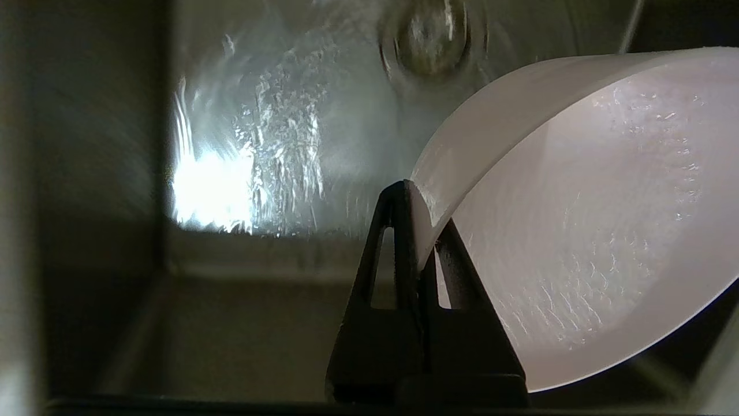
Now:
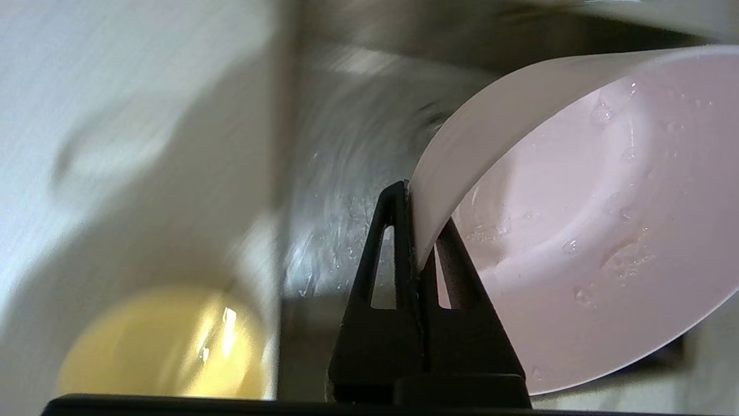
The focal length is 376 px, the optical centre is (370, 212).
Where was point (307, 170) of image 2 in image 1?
[209, 56]
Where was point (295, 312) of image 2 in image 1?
[186, 260]
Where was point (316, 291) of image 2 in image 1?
[218, 235]
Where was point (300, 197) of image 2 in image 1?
[197, 98]
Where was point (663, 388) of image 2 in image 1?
out of view
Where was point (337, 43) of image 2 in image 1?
out of view
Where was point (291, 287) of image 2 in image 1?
[179, 227]
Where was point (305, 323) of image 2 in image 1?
[198, 276]
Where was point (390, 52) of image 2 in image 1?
out of view
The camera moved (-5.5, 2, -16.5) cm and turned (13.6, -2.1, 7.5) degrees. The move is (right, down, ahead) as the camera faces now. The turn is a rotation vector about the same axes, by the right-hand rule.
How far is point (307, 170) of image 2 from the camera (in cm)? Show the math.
In image 1: (209, 56)
Lens distortion: small
Corrected for the turn = (209, 56) rotated by (-13.6, 2.1, -7.5) degrees = (222, 173)
Disparity in x = 222 − 307 = -85 px
Pixels from centre = 222 − 370 = -148 px
Depth = (focal length × move right − pixels from centre × move ahead) / disparity = (376 × (-5.5) − (-148) × (-16.5)) / (-85) = (-2068 − 2442) / (-85) = -4510 / (-85) = 53.1 cm
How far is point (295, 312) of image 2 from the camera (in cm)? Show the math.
In image 1: (186, 260)
Lens distortion: small
Corrected for the turn = (186, 260) rotated by (-13.6, 2.1, -7.5) degrees = (205, 378)
Disparity in x = 205 − 295 = -90 px
Pixels from centre = 205 − 370 = -165 px
Depth = (focal length × move right − pixels from centre × move ahead) / disparity = (376 × (-5.5) − (-165) × (-16.5)) / (-90) = (-2068 − 2722.5) / (-90) = -4790.5 / (-90) = 53.2 cm
